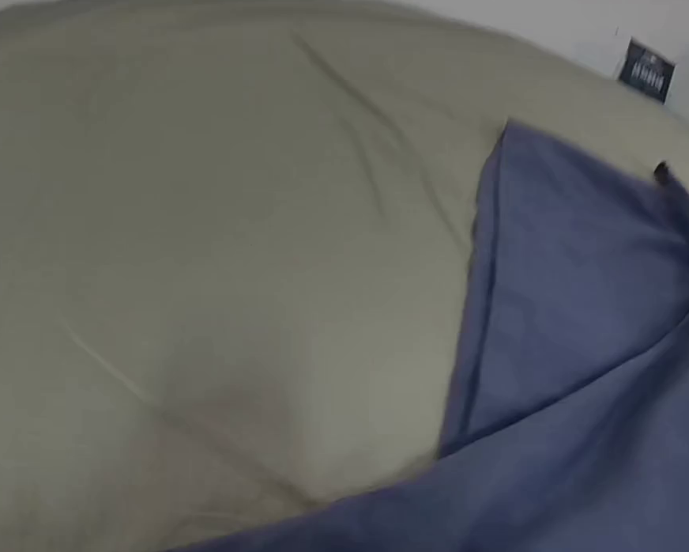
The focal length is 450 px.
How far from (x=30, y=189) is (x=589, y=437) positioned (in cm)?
30.2

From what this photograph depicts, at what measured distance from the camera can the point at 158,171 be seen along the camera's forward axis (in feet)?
0.78

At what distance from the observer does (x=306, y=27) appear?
53.4cm

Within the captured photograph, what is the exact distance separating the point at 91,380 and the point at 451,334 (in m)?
0.14

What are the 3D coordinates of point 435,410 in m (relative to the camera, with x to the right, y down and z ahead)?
(0.034, 0.047, 0.158)

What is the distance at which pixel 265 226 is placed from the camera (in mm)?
214

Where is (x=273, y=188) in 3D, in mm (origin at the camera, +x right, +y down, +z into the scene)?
(-36, -47, 239)

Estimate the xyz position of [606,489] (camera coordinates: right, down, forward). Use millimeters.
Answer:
(106, 71, 145)

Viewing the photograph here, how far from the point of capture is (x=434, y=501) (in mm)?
128

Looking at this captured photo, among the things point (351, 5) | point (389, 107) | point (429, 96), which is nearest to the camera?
point (389, 107)

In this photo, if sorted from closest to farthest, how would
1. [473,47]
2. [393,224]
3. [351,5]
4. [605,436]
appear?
[605,436], [393,224], [473,47], [351,5]

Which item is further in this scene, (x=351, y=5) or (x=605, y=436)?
(x=351, y=5)

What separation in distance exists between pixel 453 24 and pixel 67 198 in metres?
0.81

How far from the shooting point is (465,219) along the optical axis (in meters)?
0.25

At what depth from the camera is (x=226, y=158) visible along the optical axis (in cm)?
25.5

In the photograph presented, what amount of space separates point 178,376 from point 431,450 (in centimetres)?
9.2

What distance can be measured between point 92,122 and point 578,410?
33.1 centimetres

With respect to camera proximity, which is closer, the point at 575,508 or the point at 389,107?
the point at 575,508

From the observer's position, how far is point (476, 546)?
0.401 feet

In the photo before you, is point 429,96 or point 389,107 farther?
point 429,96

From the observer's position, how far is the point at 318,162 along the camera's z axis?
26.7 centimetres

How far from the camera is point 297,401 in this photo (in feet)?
0.49

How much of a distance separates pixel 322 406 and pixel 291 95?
268mm
